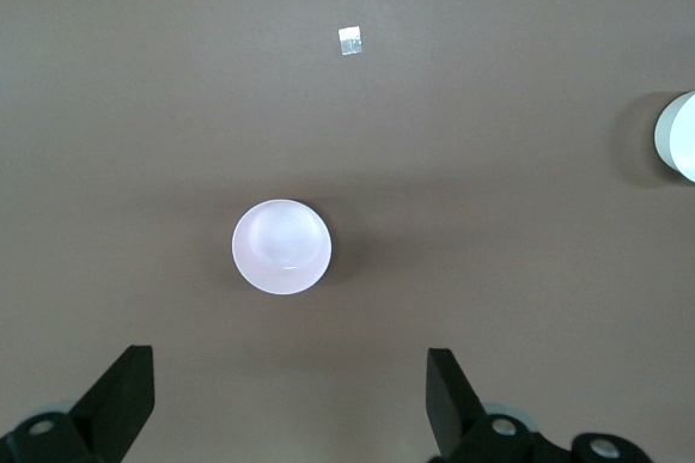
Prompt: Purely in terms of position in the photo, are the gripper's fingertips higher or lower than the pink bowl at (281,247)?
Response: lower

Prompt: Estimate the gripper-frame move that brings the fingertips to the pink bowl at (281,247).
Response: left 1.7 in, down 2.4 in, forward 17.1 in

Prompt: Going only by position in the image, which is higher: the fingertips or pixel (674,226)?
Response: pixel (674,226)

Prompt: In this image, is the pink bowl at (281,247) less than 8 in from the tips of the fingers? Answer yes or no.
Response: no

